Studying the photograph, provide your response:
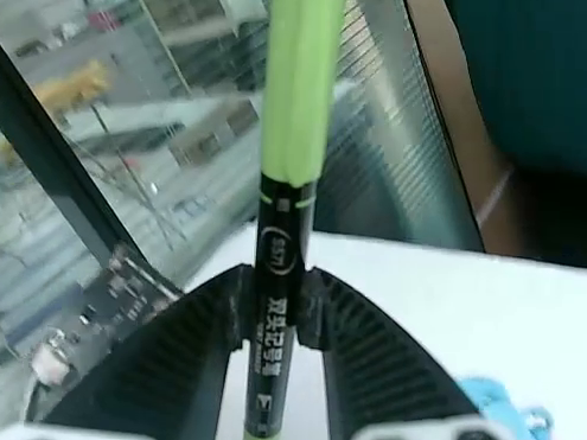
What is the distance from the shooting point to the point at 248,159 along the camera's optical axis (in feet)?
3.042

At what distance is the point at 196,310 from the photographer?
113 mm

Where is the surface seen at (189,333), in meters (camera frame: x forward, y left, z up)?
(0.105, 0.020, -0.022)

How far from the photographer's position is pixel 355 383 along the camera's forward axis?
0.312ft

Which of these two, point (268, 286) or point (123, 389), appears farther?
point (268, 286)

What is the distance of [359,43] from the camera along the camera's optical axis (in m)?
1.089

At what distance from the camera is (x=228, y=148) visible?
900 mm

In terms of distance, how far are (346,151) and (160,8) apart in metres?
0.462

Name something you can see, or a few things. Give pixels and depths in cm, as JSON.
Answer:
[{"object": "pen", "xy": [295, 95], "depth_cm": 10.6}]

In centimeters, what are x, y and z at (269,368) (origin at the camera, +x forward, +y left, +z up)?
(14.6, 0.6, -4.0)

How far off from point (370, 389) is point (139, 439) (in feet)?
0.126

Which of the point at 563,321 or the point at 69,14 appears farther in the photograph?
the point at 69,14

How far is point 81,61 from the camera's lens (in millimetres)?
733

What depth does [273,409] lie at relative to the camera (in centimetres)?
15.7

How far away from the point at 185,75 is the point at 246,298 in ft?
2.521

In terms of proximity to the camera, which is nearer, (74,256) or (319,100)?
(319,100)

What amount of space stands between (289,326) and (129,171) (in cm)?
71.5

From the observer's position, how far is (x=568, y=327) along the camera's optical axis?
0.475 m
